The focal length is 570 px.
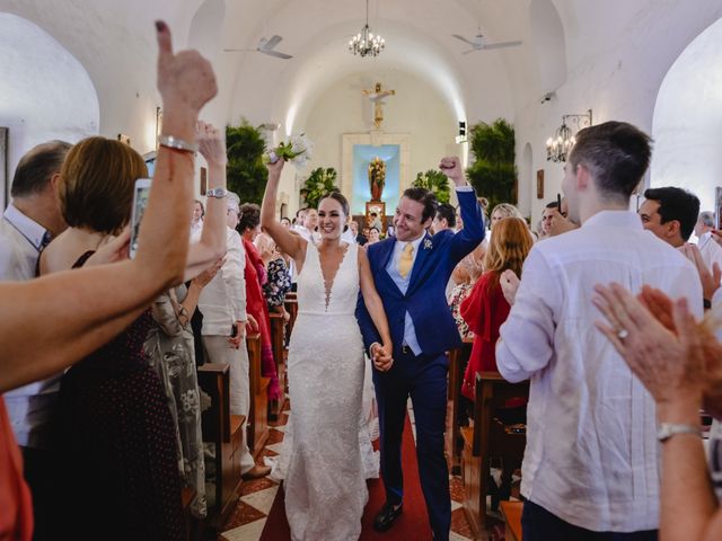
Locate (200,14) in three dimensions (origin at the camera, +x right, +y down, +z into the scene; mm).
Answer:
(-3169, -5059, 11234)

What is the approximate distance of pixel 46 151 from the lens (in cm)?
201

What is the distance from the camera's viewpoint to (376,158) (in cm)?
2253

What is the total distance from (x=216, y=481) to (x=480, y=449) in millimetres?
1556

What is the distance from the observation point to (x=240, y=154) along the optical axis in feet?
46.8

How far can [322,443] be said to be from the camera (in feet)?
10.7

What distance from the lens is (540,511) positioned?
5.84 feet

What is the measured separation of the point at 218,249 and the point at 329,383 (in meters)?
1.52

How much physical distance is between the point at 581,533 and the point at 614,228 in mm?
929

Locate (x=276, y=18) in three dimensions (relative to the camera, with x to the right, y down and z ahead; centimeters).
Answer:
(-219, -658, 1488)

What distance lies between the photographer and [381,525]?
3430mm

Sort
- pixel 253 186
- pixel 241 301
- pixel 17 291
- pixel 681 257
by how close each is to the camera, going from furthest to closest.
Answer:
pixel 253 186 > pixel 241 301 > pixel 681 257 > pixel 17 291

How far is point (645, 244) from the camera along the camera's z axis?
175 cm

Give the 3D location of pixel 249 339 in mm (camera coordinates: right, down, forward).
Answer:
(-860, 537, 4410)

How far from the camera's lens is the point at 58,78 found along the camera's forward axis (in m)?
6.70

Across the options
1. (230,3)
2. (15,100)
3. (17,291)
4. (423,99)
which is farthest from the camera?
(423,99)

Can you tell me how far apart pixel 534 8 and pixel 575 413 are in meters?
12.0

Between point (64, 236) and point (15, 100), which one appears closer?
point (64, 236)

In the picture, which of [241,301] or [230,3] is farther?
[230,3]

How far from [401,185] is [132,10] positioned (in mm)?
15482

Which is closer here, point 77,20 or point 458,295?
point 458,295

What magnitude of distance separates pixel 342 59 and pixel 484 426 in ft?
60.5

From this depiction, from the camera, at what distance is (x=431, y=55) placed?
1784 centimetres
